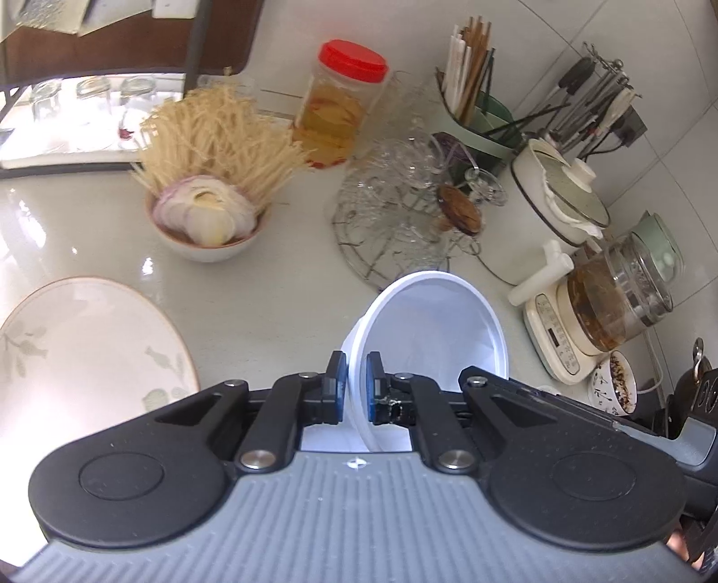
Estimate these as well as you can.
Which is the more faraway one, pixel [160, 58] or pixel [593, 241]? pixel [593, 241]
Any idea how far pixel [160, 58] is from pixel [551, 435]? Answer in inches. 17.6
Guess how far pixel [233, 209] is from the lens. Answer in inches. 9.6
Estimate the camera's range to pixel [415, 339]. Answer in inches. 8.1
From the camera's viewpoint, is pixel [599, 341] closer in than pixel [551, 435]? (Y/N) N
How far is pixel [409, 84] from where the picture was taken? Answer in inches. 16.6
